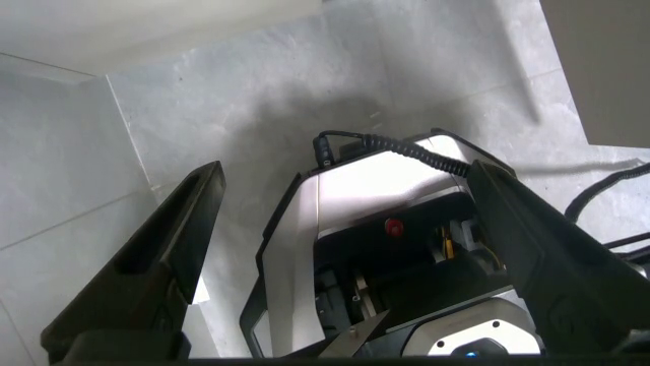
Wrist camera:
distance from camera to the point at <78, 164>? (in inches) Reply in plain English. The z-distance from the camera to the point at <78, 164> is 20.5 inches.
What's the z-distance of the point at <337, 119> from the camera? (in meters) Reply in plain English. The z-distance from the camera to the point at <337, 119> is 0.715 meters.
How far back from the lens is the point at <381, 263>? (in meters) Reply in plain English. The distance from the camera to the point at <381, 263> is 0.550 meters.
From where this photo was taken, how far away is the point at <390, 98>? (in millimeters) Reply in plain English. The point at <390, 98> appears at a camera distance of 716 millimeters.
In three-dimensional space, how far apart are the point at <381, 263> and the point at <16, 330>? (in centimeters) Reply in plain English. The actual distance between the point at <381, 263> and the point at <16, 330> is close to 48.1 centimeters.
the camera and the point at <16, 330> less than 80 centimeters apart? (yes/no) Yes.
